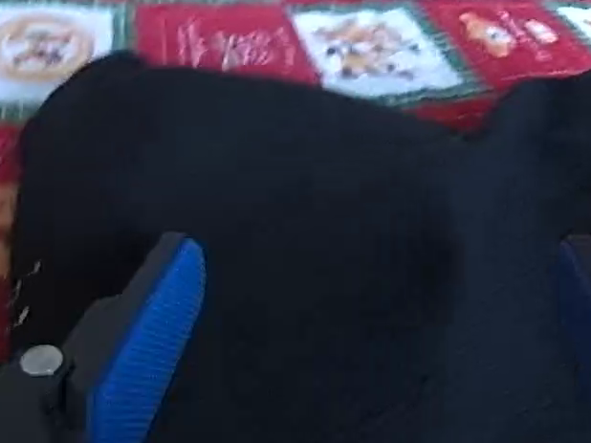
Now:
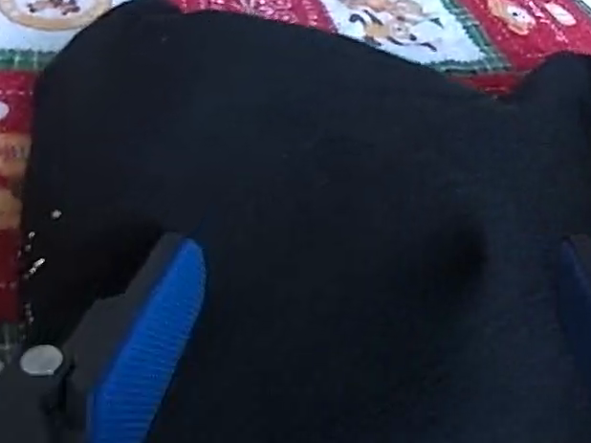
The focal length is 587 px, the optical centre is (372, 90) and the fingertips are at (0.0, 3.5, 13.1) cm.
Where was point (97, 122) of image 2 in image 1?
[71, 179]
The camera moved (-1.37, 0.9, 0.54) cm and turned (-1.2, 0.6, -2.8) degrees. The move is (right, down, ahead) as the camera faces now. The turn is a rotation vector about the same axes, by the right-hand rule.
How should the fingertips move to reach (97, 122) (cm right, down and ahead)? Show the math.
Same point in image 1: (71, 179)
Lens distortion: too large to triangulate
Depth by eye ~ 14.5 cm
Right of the camera ~ -7.4 cm
Down from the camera ~ 0.9 cm
From the fingertips = (right, down, depth) - fingertips = (-7.4, 0.9, 14.5) - (0.0, 3.5, 13.1) = (-7.4, -2.6, 1.4) cm
If I closed now, would that point be between the fingertips? no
